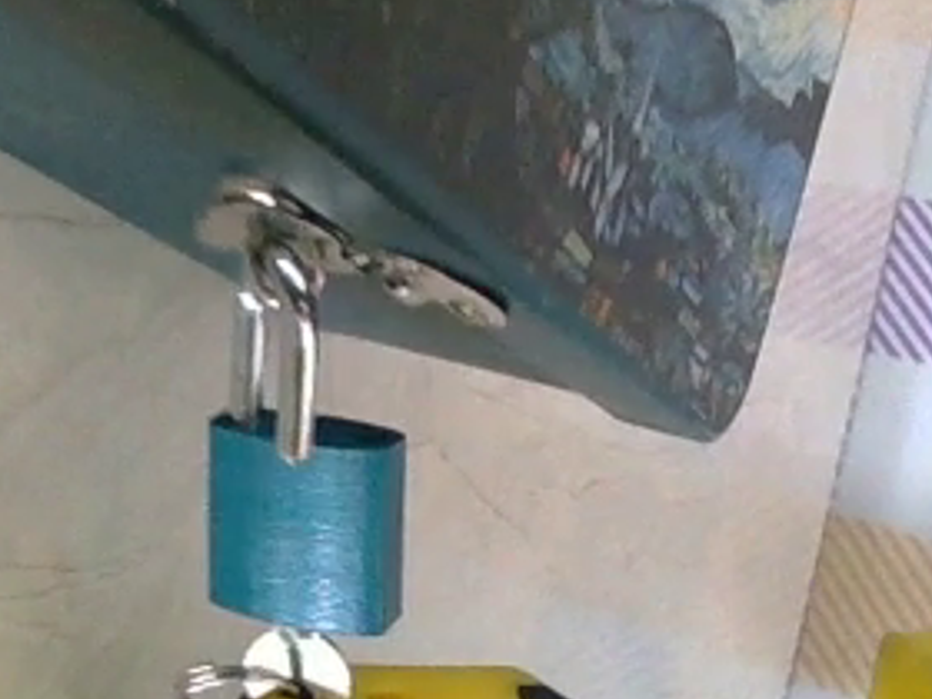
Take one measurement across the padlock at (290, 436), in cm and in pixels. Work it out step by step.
Real span ≈ 2.3 cm
Edges: (209, 434), (399, 439)
Span in the image = √((399 - 209)² + (439 - 434)²) = 190 px
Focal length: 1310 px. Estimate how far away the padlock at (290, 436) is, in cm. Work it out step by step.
Depth = focal length · real span / span in the image = 1310 · 2.3 / 190 = 15.9 cm
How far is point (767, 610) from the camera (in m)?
0.55
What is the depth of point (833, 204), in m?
0.54
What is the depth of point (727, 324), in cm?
19.4
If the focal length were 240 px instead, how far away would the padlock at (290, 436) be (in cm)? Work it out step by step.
Depth = focal length · real span / span in the image = 240 · 2.3 / 190 = 2.9 cm
